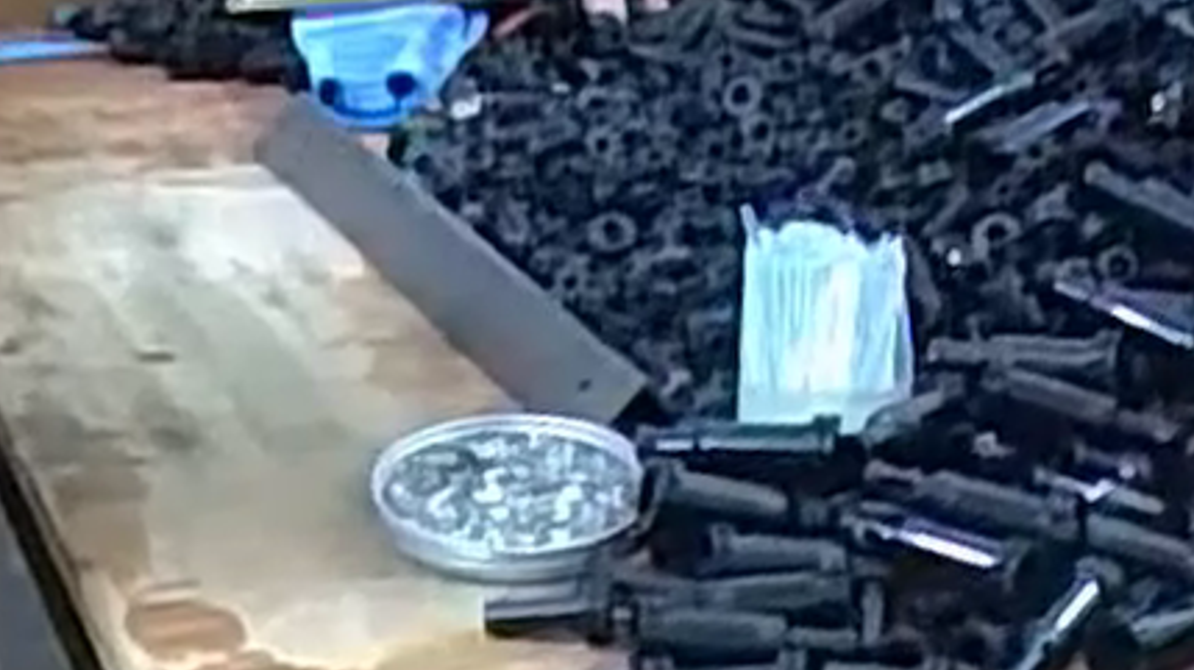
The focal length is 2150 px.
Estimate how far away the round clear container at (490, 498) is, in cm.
69.8
